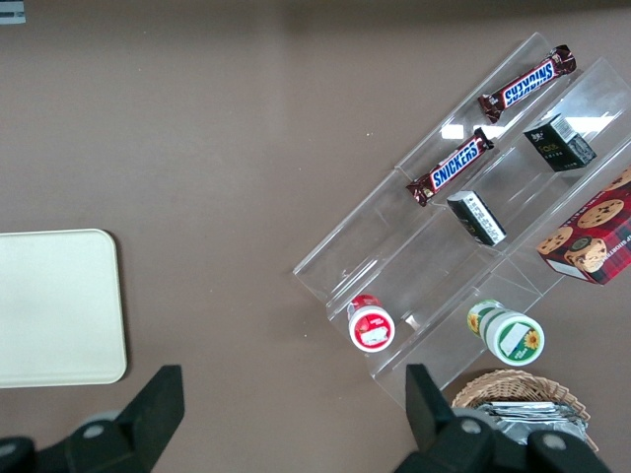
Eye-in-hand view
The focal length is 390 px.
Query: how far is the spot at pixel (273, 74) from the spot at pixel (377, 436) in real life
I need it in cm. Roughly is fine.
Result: ~60 centimetres
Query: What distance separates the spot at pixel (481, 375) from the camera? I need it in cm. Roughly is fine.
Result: ~63 centimetres
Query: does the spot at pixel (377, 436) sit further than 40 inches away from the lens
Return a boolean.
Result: false
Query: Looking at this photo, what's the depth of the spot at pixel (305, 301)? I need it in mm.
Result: ~628 millimetres
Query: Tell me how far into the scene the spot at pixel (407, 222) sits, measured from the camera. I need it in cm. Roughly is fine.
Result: ~61 centimetres
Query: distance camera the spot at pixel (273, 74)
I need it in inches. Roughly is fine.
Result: ~23 inches
